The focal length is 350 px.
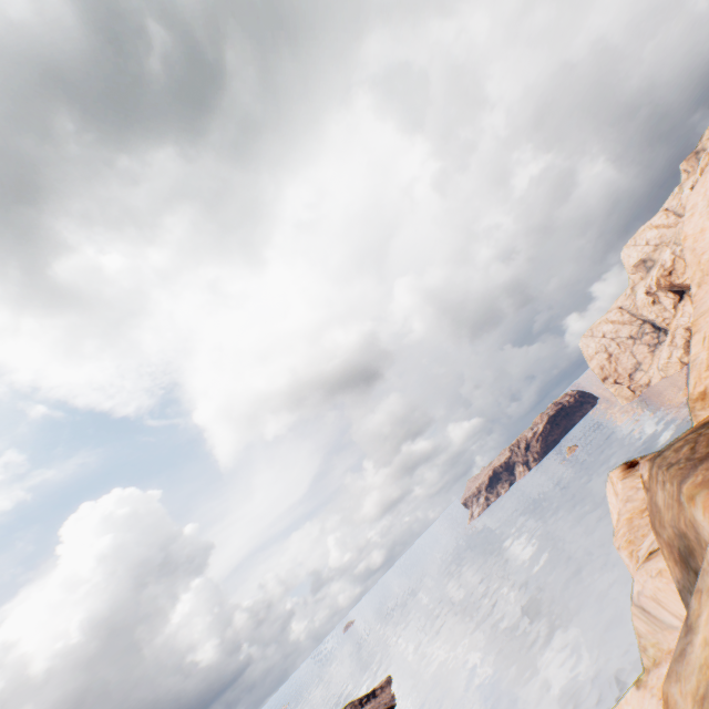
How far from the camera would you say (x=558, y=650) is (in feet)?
169

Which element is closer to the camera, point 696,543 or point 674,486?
point 696,543

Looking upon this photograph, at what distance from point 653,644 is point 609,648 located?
4796cm

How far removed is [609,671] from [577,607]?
16418 mm

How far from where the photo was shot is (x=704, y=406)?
12.7 meters

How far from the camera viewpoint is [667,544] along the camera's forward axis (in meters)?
7.77

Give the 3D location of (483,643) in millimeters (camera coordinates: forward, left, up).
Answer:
(72875, -26531, -59325)

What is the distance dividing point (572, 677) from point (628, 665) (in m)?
8.99

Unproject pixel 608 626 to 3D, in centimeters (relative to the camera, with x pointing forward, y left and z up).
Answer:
(4728, -3391, -3627)

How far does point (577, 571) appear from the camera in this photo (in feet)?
214

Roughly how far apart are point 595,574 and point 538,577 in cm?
1986

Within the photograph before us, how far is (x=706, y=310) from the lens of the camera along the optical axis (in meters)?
13.4

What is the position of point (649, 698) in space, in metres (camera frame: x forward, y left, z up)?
(10.60, -8.83, -10.29)

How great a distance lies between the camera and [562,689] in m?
45.0

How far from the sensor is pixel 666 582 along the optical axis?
11.3 metres

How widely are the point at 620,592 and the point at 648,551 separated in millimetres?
53460

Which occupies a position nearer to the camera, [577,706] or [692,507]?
[692,507]

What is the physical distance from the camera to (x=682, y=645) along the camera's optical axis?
18.3ft

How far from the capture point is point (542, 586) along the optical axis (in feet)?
235

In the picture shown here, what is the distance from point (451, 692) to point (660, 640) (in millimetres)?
79473

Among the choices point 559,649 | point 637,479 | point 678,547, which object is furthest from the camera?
point 559,649

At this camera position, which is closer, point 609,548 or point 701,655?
point 701,655

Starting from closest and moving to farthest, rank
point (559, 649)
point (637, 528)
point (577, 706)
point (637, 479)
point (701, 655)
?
point (701, 655) < point (637, 528) < point (637, 479) < point (577, 706) < point (559, 649)
